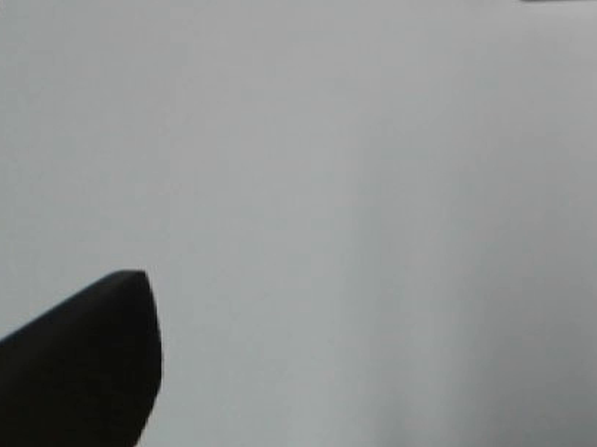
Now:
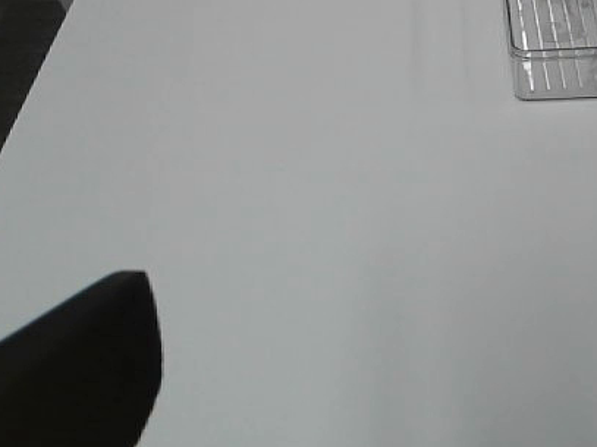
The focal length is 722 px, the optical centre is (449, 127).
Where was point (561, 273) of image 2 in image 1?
[559, 185]
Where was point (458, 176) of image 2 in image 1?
[455, 83]
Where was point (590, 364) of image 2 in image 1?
[586, 276]
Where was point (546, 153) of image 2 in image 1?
[547, 58]
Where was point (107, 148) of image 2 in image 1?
[87, 52]
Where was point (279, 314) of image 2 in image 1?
[276, 227]
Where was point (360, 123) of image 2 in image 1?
[352, 25]
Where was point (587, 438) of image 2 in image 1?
[581, 348]
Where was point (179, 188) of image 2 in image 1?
[166, 95]
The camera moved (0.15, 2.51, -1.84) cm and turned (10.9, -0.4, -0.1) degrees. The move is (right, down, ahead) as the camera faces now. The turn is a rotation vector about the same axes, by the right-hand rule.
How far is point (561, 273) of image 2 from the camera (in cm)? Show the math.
Match in image 1: (559, 185)
Lens distortion: small
With the camera's turn undone = (559, 185) rotated by (-10.9, 0.4, 0.1) degrees = (568, 327)
Parallax in y = 327 − 273 = 54 px
Pixels from centre = 327 − 127 = 200 px
Depth = (focal length × move down − pixels from centre × move ahead) / parallax = (722 × 2.51 − 200 × (-1.84)) / 54 = (1812.22 − (-368)) / 54 = 2180.22 / 54 = 40.4 cm
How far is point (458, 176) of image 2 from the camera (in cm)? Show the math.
Match in image 1: (455, 83)
Lens distortion: small
With the camera's turn undone = (455, 83) rotated by (-10.9, 0.4, 0.1) degrees = (460, 221)
Parallax in y = 221 − 176 = 45 px
Pixels from centre = 221 − 127 = 94 px
Depth = (focal length × move down − pixels from centre × move ahead) / parallax = (722 × 2.51 − 94 × (-1.84)) / 45 = (1812.22 − (-172.96)) / 45 = 1985.18 / 45 = 44.1 cm
